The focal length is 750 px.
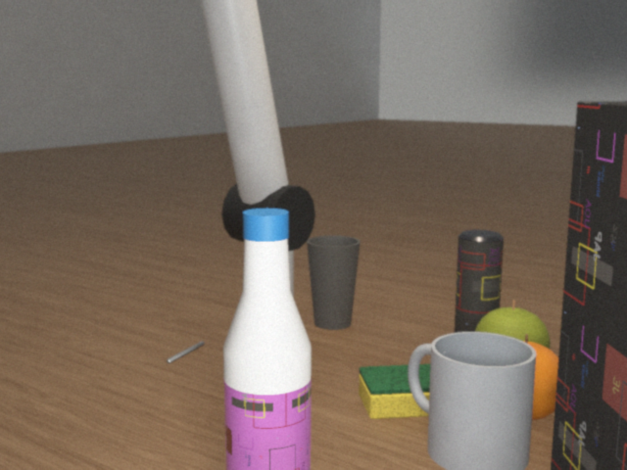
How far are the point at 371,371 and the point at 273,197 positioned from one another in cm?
20.0

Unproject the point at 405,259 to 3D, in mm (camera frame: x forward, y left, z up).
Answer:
(1344, -162, -44)

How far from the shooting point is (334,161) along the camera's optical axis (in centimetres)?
291.8

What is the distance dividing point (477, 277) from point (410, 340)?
0.115m

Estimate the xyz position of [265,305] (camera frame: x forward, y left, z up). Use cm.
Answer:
(49.4, 3.1, -4.6)

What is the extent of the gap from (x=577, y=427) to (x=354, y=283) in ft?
1.468

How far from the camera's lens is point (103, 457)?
64.1 cm

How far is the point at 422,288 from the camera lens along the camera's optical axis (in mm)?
1165

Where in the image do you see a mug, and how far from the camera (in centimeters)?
(477, 399), 60.3 centimeters

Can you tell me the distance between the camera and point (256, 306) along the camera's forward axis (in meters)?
0.494

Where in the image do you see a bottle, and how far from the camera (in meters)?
[266,357], 0.489 meters

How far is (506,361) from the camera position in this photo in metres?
0.669

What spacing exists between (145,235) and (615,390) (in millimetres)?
1186

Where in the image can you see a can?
[477,277]

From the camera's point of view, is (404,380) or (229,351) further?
(404,380)

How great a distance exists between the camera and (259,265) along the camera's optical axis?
49.1 centimetres

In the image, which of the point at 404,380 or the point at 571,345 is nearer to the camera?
the point at 571,345

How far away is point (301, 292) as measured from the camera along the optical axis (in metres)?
1.140

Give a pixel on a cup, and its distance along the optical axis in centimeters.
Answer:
(333, 279), 95.1 centimeters

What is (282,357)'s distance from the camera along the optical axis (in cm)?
49.1
